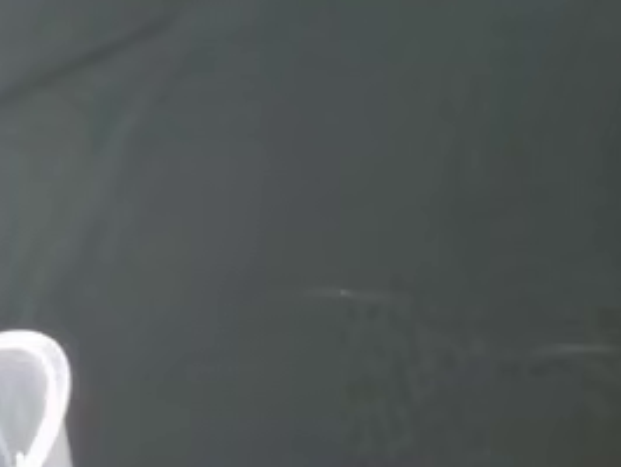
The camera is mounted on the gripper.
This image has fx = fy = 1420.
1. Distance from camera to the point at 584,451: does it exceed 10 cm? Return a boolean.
True
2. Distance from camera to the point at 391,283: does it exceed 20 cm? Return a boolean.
True
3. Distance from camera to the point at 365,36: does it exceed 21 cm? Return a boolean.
True
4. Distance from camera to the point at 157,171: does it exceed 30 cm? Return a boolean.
True
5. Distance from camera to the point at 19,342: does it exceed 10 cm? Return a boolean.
True
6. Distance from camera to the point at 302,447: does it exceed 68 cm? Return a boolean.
False
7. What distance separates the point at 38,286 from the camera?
53.8 cm
